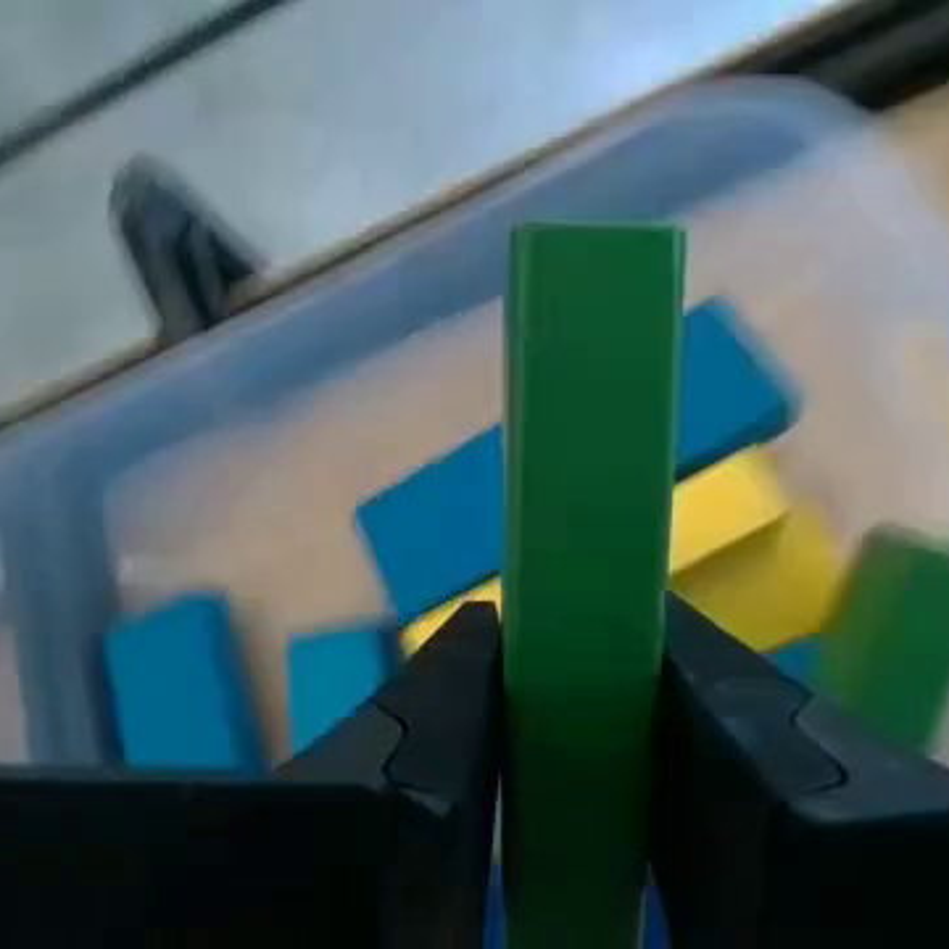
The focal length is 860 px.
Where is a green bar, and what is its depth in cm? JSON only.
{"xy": [594, 275], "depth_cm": 7.1}
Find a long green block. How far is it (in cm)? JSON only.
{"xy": [923, 583], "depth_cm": 13.0}
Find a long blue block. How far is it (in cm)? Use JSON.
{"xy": [431, 525], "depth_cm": 18.2}
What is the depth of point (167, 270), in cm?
21.7
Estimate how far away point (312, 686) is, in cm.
19.4
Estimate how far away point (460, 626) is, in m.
0.090
